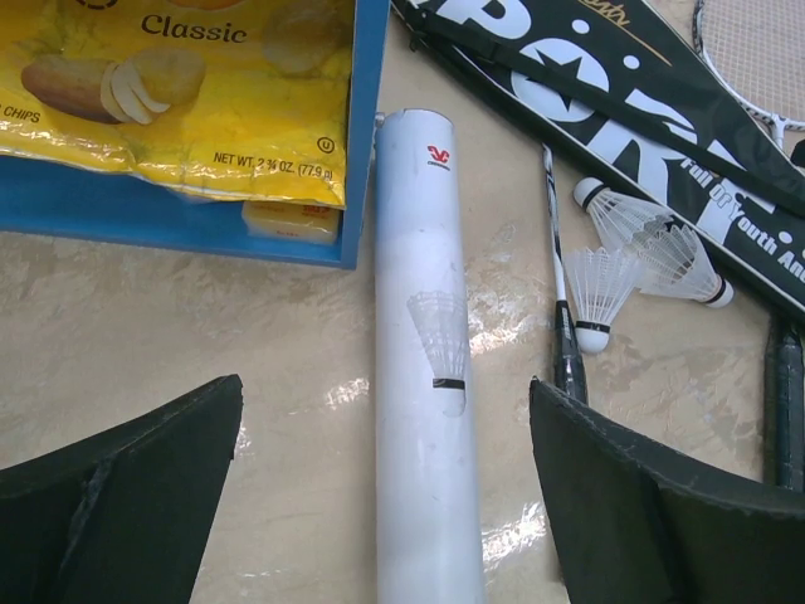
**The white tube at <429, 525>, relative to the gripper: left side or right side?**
From what I can see, right.

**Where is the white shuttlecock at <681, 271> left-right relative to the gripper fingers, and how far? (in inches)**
Probably 9 inches to the right.

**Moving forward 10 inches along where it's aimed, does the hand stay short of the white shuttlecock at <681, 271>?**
nope

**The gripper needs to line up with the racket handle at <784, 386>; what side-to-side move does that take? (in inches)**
About 12 inches to the right, I think.

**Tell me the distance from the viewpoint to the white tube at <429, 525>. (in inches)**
Estimated at 11 inches.

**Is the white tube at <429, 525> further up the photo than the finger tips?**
Nope.

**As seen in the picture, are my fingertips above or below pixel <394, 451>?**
In the picture, the fingertips are above pixel <394, 451>.

